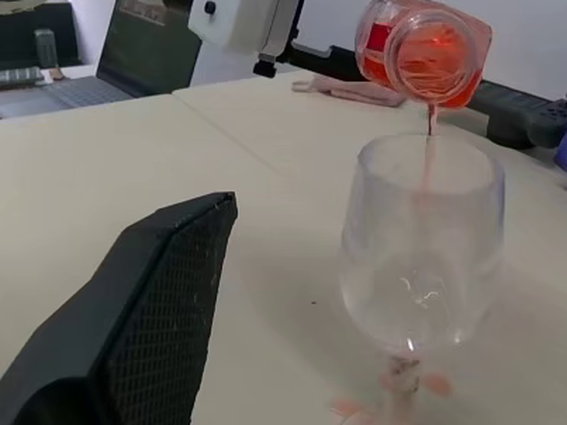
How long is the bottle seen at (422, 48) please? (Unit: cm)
I'd say 6 cm.
